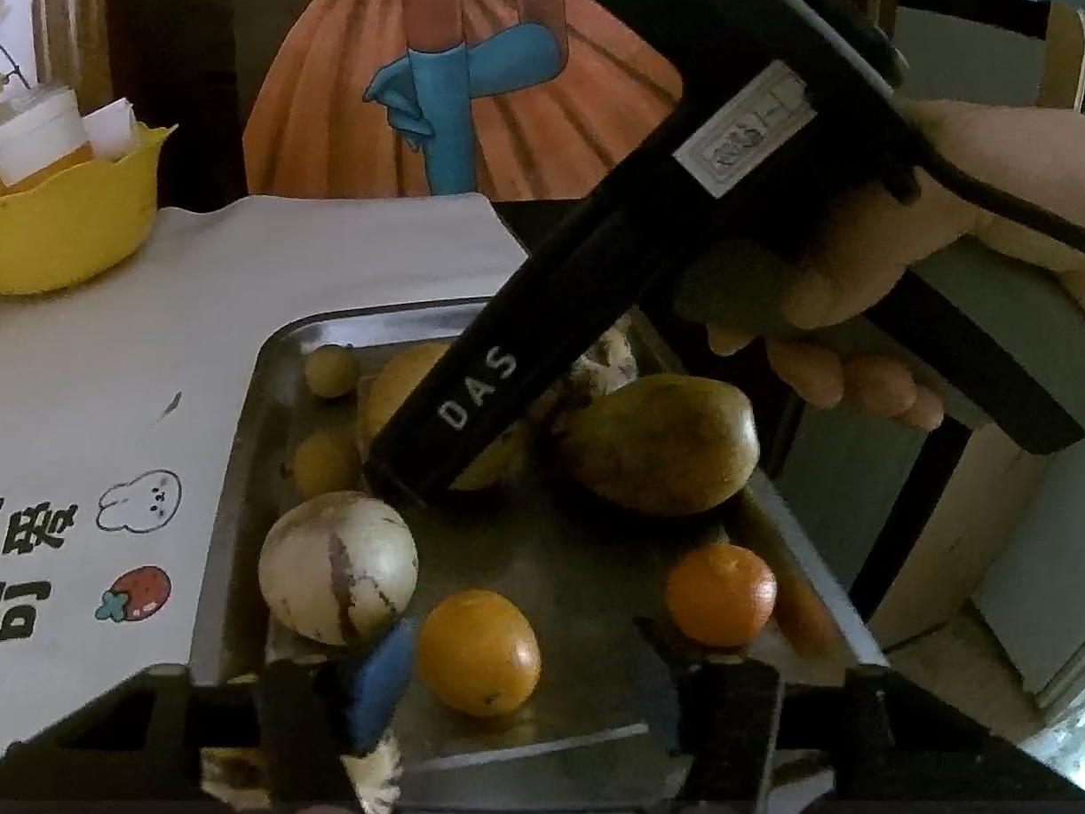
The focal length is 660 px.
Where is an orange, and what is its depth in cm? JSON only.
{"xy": [479, 655], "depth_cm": 16.6}
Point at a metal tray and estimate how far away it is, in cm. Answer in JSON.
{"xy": [582, 567], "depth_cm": 22.9}
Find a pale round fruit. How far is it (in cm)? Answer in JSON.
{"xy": [341, 559], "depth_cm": 17.9}
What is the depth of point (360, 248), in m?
0.47
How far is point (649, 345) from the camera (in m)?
0.32
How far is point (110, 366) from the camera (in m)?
0.33
